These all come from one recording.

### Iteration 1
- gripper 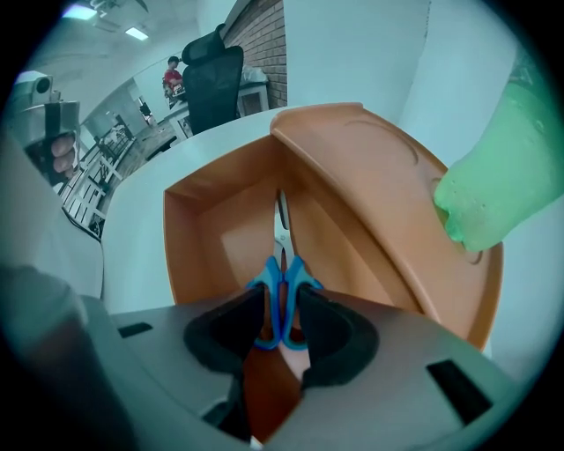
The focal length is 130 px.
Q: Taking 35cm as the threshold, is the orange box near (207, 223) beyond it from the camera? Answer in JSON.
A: {"answer": false}

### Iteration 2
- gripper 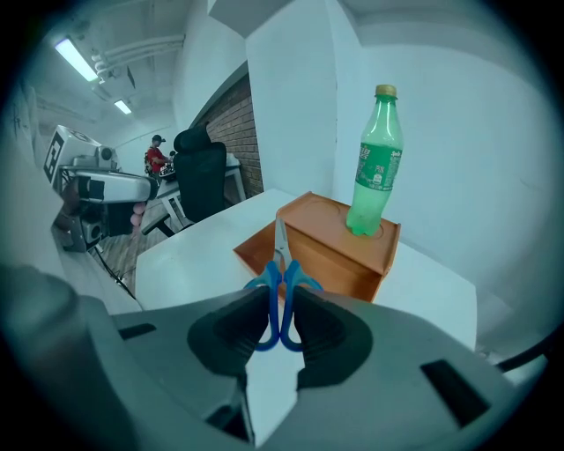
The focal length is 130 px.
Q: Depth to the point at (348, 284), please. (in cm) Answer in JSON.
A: {"answer_cm": 22.2}
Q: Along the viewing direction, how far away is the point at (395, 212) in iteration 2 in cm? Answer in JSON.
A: {"answer_cm": 37.5}
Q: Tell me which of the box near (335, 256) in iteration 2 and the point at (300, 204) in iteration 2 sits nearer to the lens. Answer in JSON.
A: {"answer": "box near (335, 256) in iteration 2"}
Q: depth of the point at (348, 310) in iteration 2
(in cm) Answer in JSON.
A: {"answer_cm": 5.5}
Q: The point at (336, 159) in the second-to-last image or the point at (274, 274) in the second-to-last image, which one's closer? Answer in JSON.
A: {"answer": "point at (336, 159) in the second-to-last image"}
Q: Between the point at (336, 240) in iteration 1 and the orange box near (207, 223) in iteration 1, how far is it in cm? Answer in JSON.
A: {"answer_cm": 14.2}
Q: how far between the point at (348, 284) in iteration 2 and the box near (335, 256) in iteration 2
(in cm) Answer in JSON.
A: {"answer_cm": 5.7}
